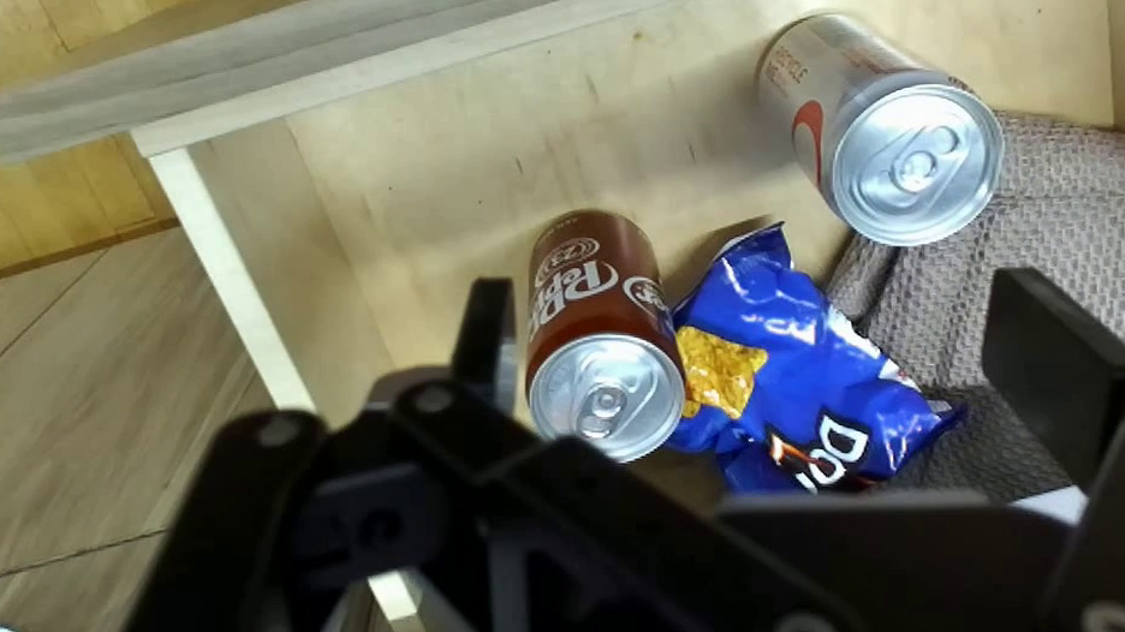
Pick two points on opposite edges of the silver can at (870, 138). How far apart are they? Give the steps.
Actual span ~ 5.3 cm
Edge pixels: (830, 209), (916, 61)
Span in the image = sqrt((916 - 830)**2 + (209 - 61)**2) = 171 px
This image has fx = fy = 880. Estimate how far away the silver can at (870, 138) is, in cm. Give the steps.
Distance = focal length * actual span / span in the image = 880 * 5.3 / 171 = 27.3 cm
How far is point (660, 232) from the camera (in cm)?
39.8
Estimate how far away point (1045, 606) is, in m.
0.074
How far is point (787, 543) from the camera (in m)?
0.091
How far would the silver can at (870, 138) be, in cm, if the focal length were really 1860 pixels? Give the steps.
Distance = focal length * actual span / span in the image = 1860 * 5.3 / 171 = 57.6 cm
